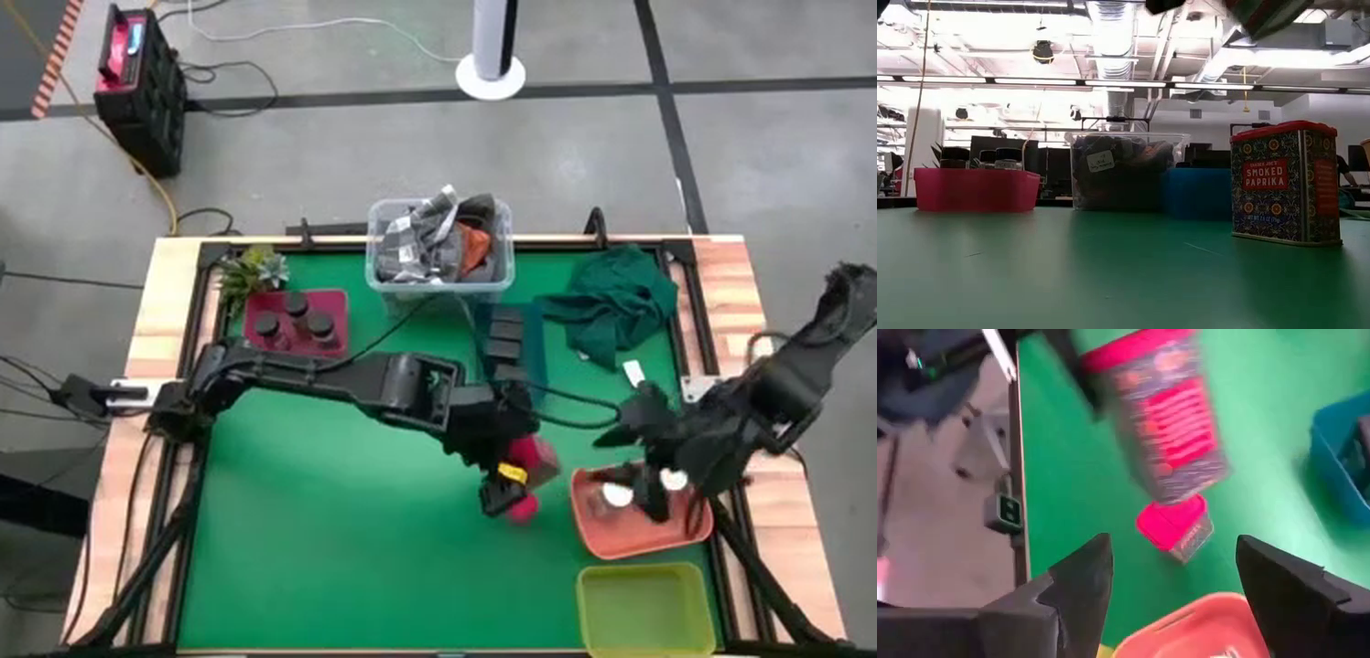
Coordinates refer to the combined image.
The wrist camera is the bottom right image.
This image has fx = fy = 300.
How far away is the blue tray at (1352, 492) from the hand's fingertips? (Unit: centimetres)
24 centimetres
